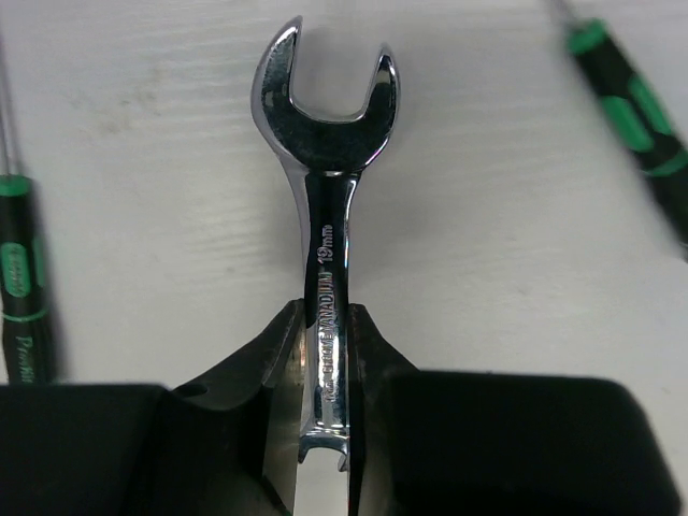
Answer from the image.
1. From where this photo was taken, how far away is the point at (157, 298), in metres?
0.155
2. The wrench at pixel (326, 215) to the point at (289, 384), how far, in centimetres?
4.9
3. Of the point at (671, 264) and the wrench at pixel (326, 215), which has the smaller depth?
wrench at pixel (326, 215)
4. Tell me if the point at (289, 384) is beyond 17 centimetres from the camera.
no
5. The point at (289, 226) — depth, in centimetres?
14.2
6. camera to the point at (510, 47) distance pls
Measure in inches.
4.5
